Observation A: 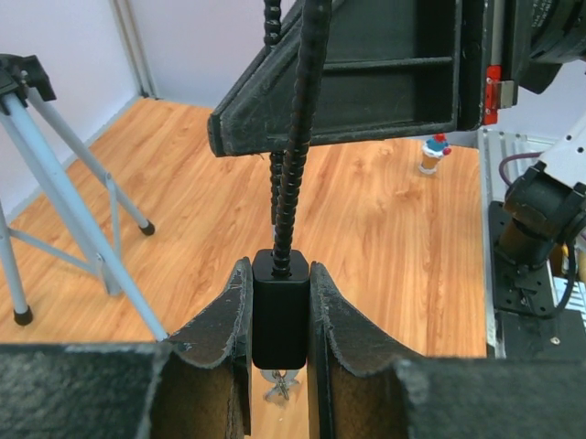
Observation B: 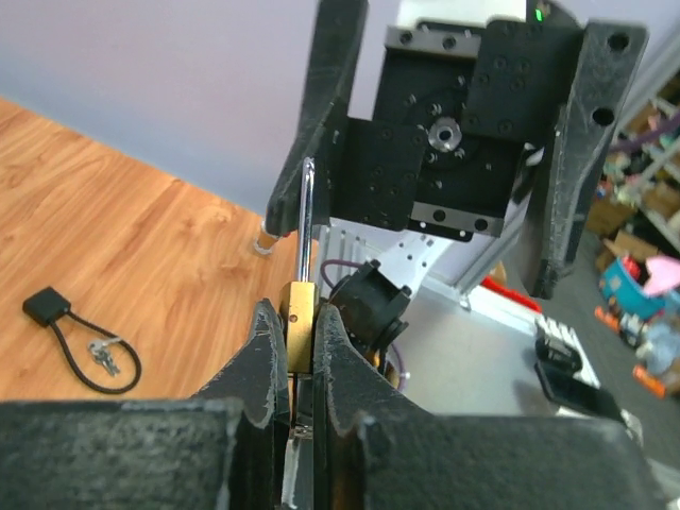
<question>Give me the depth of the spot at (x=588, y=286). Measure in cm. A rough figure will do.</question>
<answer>The camera is separated from the spot at (x=588, y=286) by 360 cm.</answer>
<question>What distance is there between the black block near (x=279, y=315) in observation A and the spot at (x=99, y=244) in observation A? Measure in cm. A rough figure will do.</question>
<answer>Measured in 3D, the distance from the black block near (x=279, y=315) in observation A to the spot at (x=99, y=244) in observation A is 31 cm.</answer>
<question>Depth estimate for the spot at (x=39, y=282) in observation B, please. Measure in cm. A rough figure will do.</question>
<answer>The depth of the spot at (x=39, y=282) in observation B is 48 cm.</answer>
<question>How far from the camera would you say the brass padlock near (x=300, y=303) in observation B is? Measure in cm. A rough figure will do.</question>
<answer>The estimated depth of the brass padlock near (x=300, y=303) in observation B from the camera is 13 cm.</answer>
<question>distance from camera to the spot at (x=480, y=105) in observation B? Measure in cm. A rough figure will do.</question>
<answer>Measured from the camera, the spot at (x=480, y=105) in observation B is 21 cm away.</answer>
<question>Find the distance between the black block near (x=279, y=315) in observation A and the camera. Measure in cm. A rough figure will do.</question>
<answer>Along the camera's viewing axis, the black block near (x=279, y=315) in observation A is 12 cm out.</answer>
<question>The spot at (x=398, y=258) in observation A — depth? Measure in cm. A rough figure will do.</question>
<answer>Looking through the camera, the spot at (x=398, y=258) in observation A is about 56 cm away.</answer>
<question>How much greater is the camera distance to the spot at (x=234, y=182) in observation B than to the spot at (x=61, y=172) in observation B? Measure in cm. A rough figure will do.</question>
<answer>The offset in depth of the spot at (x=234, y=182) in observation B relative to the spot at (x=61, y=172) in observation B is 20 cm.</answer>
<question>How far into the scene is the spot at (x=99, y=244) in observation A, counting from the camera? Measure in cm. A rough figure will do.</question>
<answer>The camera is separated from the spot at (x=99, y=244) in observation A by 37 cm.</answer>
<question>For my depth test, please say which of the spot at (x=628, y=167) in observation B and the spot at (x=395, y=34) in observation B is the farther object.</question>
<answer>Ranking the spot at (x=628, y=167) in observation B and the spot at (x=395, y=34) in observation B by depth, the farther comes out as the spot at (x=628, y=167) in observation B.</answer>
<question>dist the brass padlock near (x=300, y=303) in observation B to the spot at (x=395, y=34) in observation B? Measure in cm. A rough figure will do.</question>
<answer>Measured point to point, the brass padlock near (x=300, y=303) in observation B and the spot at (x=395, y=34) in observation B are 15 cm apart.</answer>
